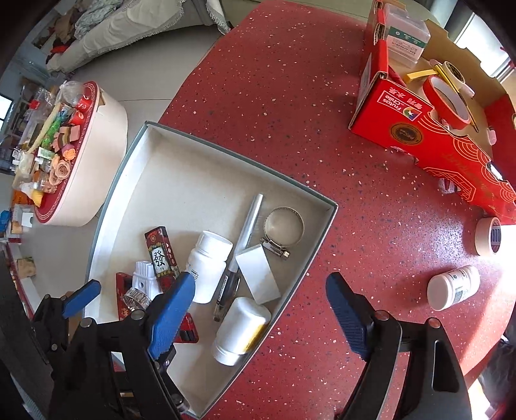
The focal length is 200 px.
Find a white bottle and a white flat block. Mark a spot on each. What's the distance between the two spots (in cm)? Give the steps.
White bottle: at (208, 267), depth: about 15.3 cm
White flat block: at (258, 273), depth: about 16.4 cm
Gap across the image: about 4.1 cm
Depth gap = 16.4 - 15.3 = 1.1 cm
Total distance = sqrt(gap across the image^2 + depth gap^2) = sqrt(4.1^2 + 1.1^2) = 4.2 cm
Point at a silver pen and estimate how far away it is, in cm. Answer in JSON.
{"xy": [248, 223], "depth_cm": 17.5}
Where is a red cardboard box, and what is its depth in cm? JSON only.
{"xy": [419, 129], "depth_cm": 11.4}
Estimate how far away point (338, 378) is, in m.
0.17
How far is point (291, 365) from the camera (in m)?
0.17
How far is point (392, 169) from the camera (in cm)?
17.2
